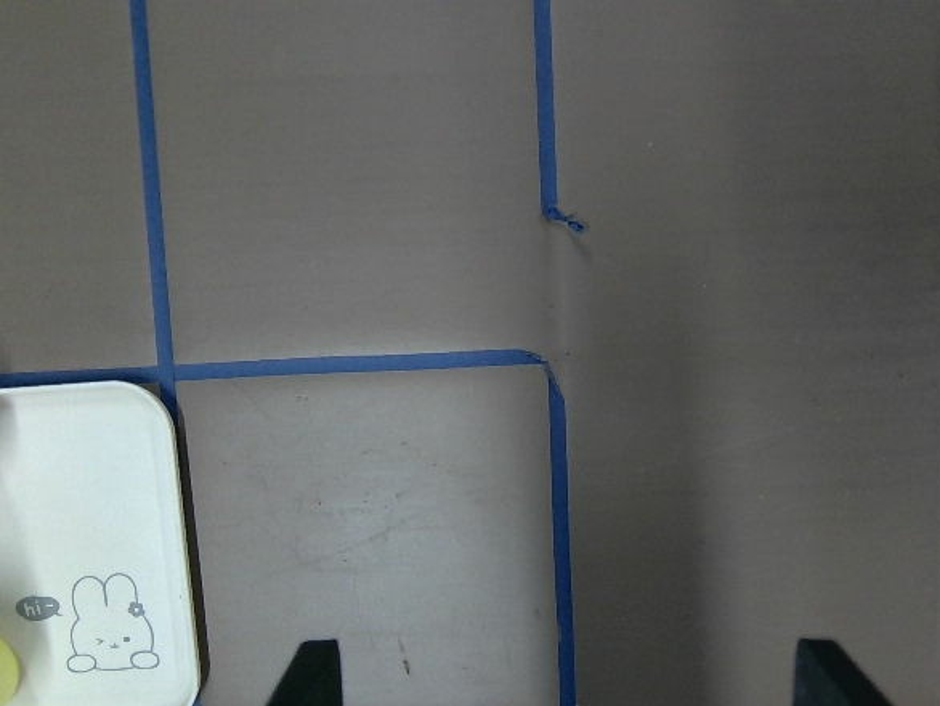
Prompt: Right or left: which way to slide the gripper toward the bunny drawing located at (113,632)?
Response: To center on the bunny drawing located at (113,632), the arm must translate left.

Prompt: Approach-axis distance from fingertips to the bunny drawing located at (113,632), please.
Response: In the pointing direction, the distance still to close between the jaws and the bunny drawing located at (113,632) is 296mm.

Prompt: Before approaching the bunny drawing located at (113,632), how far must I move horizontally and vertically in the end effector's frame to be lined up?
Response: To line the gripper up with the bunny drawing located at (113,632) in its own frame, it should move 272mm to the left and 133mm down.

